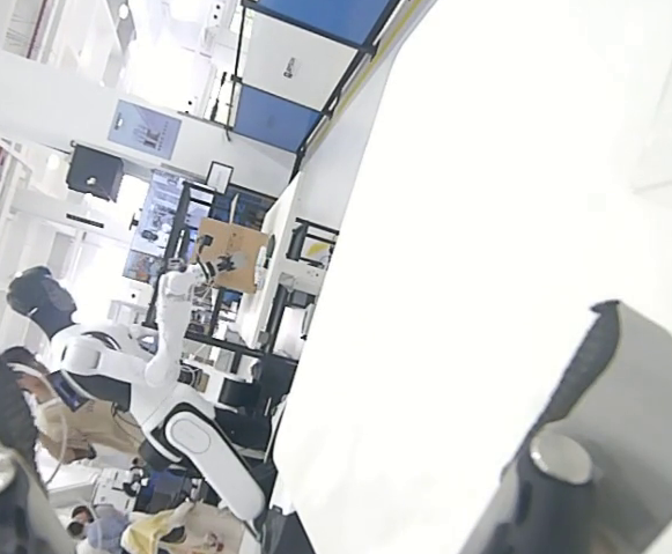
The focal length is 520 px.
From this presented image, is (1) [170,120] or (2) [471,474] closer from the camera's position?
(2) [471,474]

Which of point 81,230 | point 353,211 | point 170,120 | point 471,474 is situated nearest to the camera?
point 471,474

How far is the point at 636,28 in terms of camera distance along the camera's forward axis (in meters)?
0.257

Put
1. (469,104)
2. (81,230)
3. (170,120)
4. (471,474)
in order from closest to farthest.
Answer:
(471,474), (469,104), (170,120), (81,230)

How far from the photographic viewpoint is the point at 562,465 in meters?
0.073

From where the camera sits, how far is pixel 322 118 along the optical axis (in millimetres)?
4469

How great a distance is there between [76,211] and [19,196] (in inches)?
18.80

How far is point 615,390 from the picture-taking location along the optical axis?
0.084 meters

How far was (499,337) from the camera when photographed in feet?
0.960

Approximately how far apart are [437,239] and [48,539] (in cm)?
36.4

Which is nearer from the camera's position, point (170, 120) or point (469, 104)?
point (469, 104)

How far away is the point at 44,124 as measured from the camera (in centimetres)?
341.2

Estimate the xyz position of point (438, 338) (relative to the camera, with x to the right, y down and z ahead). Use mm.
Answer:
(70, 44, 361)

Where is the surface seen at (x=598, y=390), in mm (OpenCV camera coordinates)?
(42, 19, 84)

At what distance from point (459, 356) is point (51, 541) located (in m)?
0.283

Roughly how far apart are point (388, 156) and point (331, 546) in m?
0.419

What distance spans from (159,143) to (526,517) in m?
4.043

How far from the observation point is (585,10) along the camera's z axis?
30.2 cm

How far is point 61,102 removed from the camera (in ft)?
11.328

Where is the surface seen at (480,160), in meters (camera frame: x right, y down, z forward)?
(0.101, -0.082, 0.375)

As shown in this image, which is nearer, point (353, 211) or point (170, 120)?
point (353, 211)

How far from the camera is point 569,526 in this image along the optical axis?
2.69 inches

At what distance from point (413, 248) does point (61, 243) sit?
16.259ft
